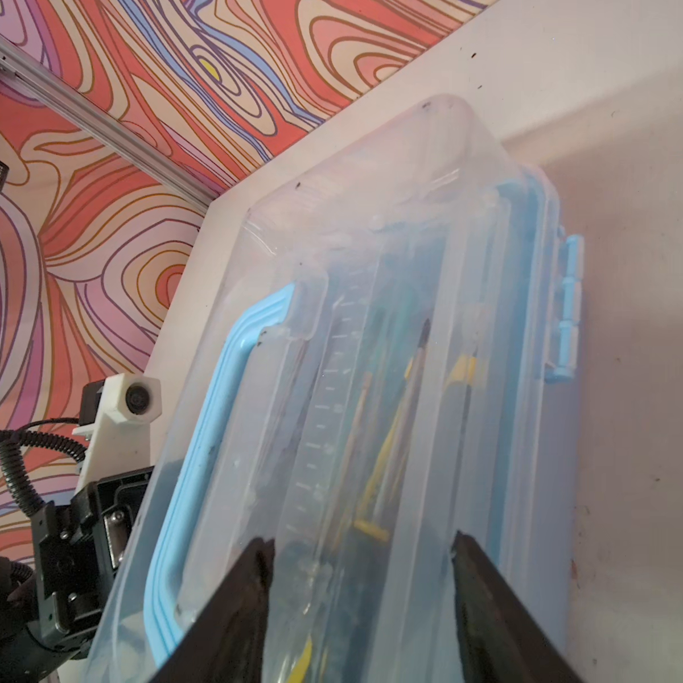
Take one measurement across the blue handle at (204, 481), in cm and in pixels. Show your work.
Actual size ≈ 13.9 cm
Edges: (151, 649), (263, 299)
Size in the image = √((263 − 151)² + (649 − 299)²) = 367 px
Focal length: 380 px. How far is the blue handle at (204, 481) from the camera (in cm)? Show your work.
Depth = focal length × actual size / size in the image = 380 × 13.9 / 367 = 14.4 cm
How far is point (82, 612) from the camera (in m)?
0.195
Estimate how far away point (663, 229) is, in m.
0.182
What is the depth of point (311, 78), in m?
0.509
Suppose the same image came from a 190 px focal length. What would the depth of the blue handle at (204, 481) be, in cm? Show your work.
Depth = focal length × actual size / size in the image = 190 × 13.9 / 367 = 7.2 cm
